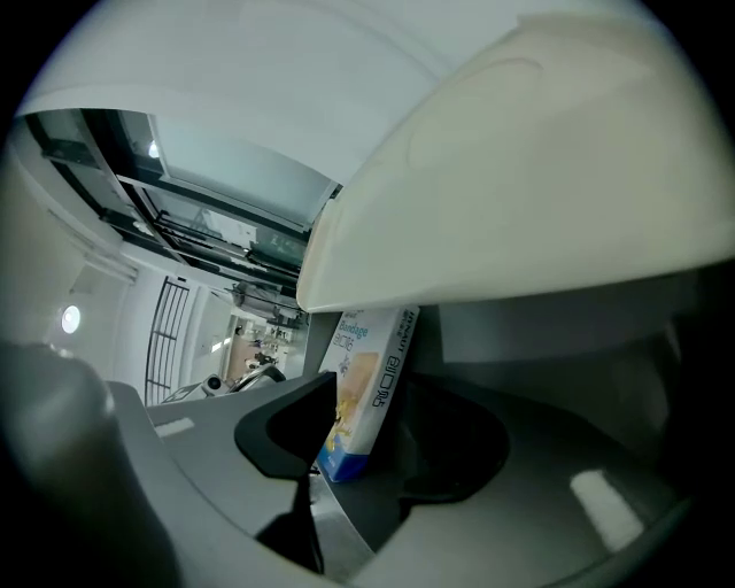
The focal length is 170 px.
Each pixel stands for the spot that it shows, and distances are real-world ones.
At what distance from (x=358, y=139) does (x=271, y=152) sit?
657 millimetres

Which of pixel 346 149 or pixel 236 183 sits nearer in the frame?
pixel 346 149

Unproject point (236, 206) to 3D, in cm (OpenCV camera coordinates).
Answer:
(-97.6, -61.8, 102.5)

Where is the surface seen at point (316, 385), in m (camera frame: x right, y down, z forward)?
(-0.026, 0.047, 0.077)

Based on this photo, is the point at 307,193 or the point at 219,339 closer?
the point at 307,193

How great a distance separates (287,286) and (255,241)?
1.29 metres

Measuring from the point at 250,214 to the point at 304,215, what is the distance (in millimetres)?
424

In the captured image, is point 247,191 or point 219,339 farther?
point 219,339

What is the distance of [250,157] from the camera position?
2.249 feet

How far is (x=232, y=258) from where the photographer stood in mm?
2071

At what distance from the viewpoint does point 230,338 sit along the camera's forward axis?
369.2cm

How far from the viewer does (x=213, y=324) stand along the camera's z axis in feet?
11.44

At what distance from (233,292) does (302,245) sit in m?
1.89

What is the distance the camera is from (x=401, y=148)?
0.10 m

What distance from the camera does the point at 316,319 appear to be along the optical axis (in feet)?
0.55

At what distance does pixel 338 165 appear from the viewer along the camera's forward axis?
1.315 ft

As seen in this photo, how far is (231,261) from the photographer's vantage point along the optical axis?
7.056 feet

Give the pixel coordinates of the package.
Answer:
(362, 392)
